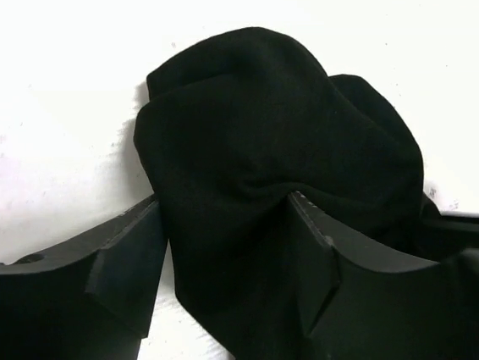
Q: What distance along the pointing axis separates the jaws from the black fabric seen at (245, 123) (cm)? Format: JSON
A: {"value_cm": 3.1}
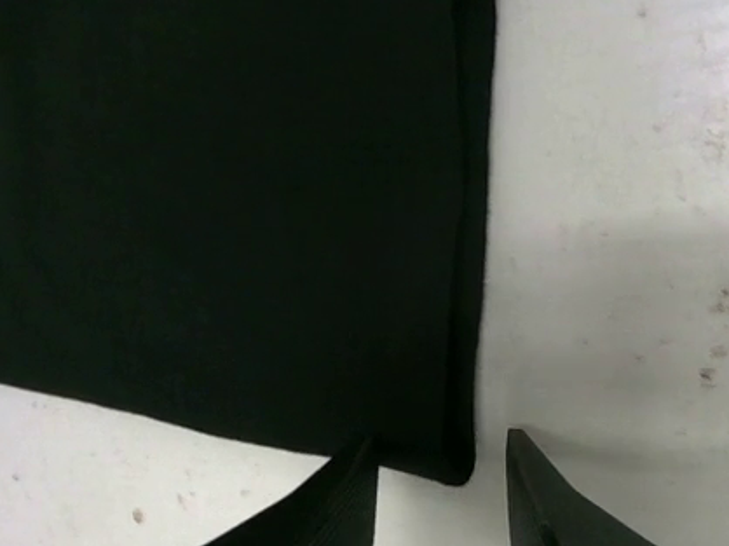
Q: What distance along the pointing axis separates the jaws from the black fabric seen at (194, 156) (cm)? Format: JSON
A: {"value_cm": 7.3}
